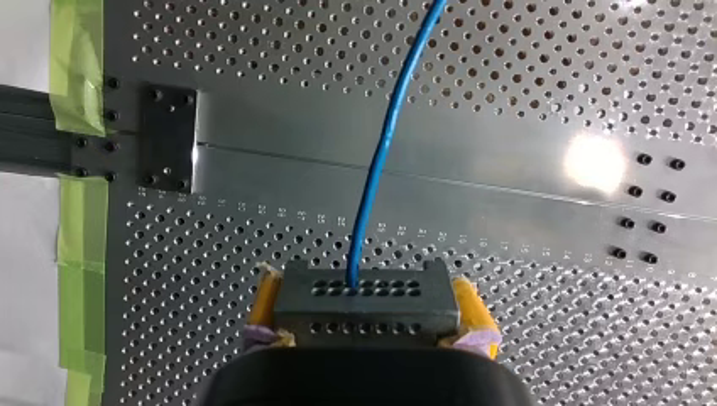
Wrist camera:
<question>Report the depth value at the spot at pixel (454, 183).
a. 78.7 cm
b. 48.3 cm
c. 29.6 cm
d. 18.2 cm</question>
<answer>b. 48.3 cm</answer>
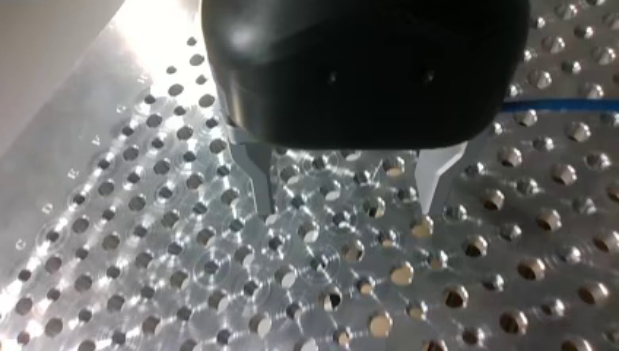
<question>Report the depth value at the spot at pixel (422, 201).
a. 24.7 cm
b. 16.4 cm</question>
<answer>b. 16.4 cm</answer>
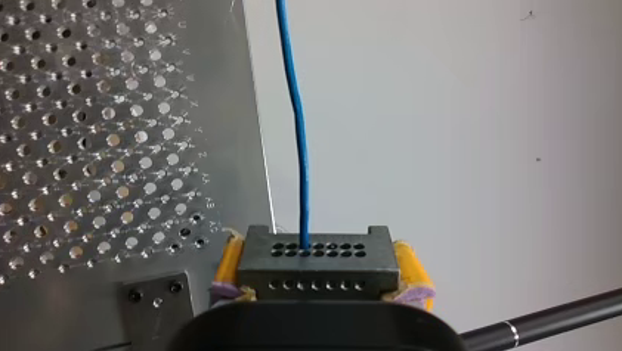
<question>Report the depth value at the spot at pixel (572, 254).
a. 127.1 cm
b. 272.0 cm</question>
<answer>a. 127.1 cm</answer>
